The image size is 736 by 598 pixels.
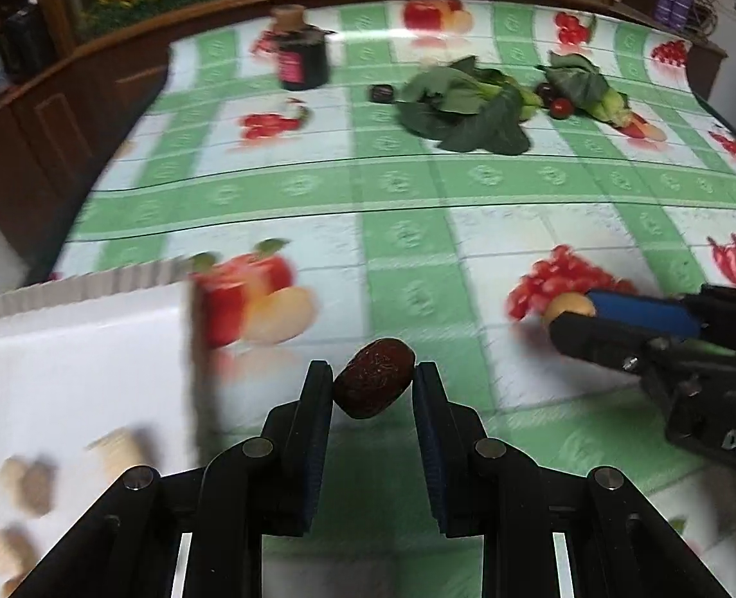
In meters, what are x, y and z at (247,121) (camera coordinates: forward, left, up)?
(0.339, 0.116, 0.168)

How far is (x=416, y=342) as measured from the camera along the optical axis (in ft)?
0.656

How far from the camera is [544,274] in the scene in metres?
0.221

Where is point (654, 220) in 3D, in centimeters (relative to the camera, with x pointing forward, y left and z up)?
(24.7, -22.5, 5.9)

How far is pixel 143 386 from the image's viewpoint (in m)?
0.181

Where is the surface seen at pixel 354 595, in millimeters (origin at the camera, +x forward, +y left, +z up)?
(129, 6, -122)

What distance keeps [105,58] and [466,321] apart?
1.294 meters

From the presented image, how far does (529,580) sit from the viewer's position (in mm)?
45

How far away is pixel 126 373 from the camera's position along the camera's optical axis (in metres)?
0.184

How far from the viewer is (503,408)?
17.7cm

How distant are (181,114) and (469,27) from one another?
366 mm

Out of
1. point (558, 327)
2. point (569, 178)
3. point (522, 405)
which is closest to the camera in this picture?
point (558, 327)

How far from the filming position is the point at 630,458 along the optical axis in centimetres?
15.4

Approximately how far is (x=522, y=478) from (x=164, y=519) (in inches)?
2.82

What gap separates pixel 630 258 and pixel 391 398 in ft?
0.687

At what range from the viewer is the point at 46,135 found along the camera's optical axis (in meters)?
0.886

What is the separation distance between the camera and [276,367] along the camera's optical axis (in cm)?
19.5

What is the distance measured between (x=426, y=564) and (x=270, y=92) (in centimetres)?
43.0

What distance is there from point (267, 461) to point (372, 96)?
0.348 m

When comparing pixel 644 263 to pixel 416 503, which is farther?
pixel 644 263

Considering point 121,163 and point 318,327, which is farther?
point 121,163

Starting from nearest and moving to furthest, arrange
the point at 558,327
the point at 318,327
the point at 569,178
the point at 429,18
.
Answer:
the point at 558,327 → the point at 318,327 → the point at 569,178 → the point at 429,18

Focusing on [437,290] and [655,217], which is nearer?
[437,290]
